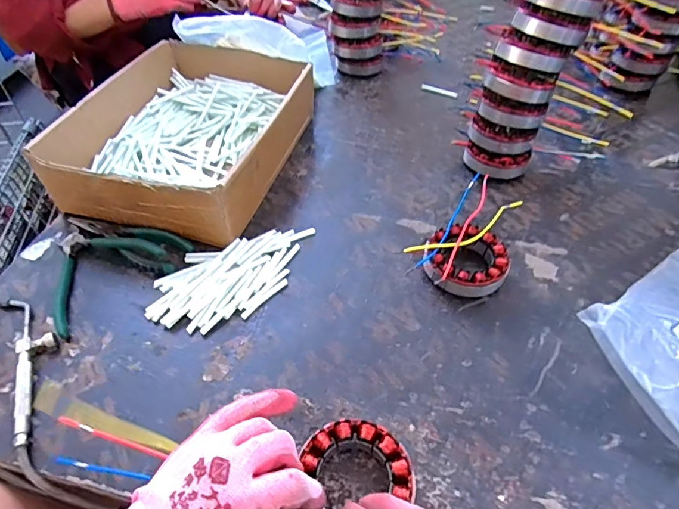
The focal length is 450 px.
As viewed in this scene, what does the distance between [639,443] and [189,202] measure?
46.7 cm

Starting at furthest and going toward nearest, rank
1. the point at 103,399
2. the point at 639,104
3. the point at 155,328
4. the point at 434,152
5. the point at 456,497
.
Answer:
1. the point at 639,104
2. the point at 434,152
3. the point at 155,328
4. the point at 103,399
5. the point at 456,497

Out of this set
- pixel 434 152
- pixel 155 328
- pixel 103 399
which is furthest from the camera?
pixel 434 152

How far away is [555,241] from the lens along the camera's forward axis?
53.2 centimetres

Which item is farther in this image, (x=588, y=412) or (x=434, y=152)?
(x=434, y=152)

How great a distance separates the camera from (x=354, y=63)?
794mm

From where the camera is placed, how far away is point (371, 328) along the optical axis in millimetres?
445

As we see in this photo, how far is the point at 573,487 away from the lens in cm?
35.0

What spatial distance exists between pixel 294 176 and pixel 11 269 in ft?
1.130

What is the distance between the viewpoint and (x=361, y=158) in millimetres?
641

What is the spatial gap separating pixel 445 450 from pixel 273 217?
1.058ft

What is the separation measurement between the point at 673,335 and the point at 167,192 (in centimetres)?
49.2

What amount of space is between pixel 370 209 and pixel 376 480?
32.0 centimetres

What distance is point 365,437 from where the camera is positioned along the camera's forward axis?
347 millimetres

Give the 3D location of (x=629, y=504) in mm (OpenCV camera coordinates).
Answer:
(220, 190, 342)

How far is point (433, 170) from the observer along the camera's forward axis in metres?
0.622

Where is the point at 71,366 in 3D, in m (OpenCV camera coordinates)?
(-0.250, 0.105, 0.411)

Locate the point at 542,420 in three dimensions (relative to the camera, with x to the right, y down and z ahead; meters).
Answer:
(0.174, 0.143, 0.387)

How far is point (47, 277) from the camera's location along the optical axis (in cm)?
47.7

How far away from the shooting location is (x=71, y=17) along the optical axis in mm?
791

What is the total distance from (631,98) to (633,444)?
0.619 metres

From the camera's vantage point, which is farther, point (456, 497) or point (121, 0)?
point (121, 0)

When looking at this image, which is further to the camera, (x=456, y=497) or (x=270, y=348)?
(x=270, y=348)
